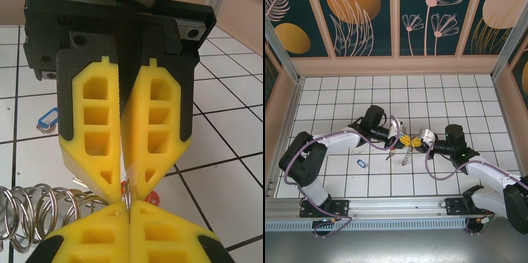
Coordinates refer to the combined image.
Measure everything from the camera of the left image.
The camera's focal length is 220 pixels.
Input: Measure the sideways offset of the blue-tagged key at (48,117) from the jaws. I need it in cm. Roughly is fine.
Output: Left: 12cm
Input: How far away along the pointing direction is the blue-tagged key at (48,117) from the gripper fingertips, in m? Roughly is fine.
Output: Approximately 0.23m
